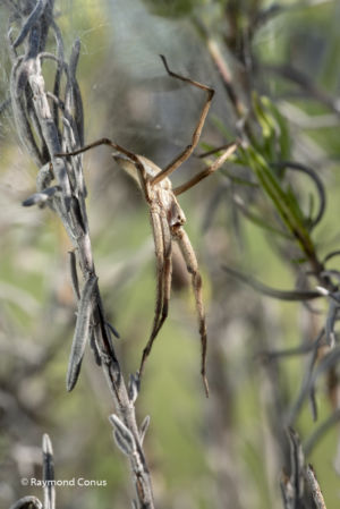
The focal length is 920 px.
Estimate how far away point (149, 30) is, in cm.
15.4
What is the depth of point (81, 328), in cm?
10.4
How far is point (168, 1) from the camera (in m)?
0.145
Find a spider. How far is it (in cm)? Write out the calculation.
Location: (168, 215)
Edges: (161, 56), (205, 392)
Span in pixels = sqrt((205 - 161)^2 + (392 - 56)^2) = 339 px
Actual span: about 4.3 cm
Depth = focal length * actual span / span in pixels = 920 * 4.3 / 339 = 11.7 cm
